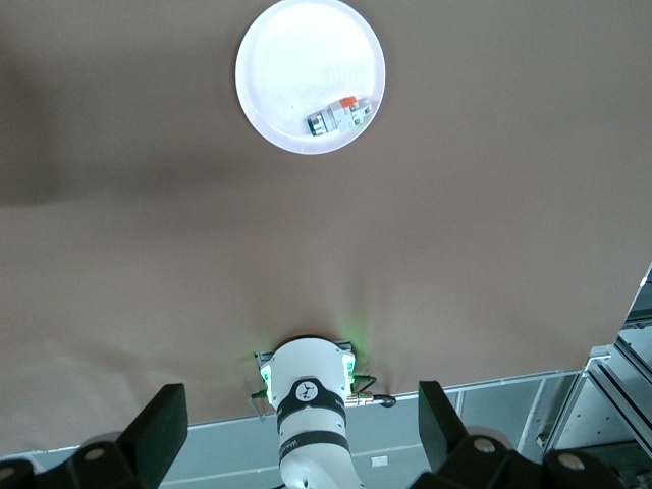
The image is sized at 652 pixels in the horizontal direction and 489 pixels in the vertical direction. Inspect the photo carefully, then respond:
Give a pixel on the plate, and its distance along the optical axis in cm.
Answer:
(296, 71), 49.0 cm

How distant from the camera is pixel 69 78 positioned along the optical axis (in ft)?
1.542

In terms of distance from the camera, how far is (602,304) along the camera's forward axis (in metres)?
0.789

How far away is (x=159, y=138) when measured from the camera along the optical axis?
519mm

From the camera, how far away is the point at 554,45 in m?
0.504

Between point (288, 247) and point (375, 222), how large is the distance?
144 mm

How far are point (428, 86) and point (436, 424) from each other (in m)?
0.487

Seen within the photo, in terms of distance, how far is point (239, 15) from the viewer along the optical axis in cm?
45.2

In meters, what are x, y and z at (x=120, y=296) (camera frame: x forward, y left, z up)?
(0.657, 0.348, -0.085)

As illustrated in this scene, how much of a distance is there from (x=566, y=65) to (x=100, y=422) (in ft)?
3.492

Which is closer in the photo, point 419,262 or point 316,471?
point 316,471

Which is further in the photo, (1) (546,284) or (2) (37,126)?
(1) (546,284)

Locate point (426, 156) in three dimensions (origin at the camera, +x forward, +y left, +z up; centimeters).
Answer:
(57.3, -14.3, 13.1)

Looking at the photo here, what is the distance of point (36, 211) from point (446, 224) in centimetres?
61.6

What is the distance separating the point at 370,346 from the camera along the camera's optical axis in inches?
31.05

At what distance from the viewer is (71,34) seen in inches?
17.53

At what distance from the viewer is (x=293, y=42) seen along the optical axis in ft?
1.542

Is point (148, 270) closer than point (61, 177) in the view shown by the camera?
No
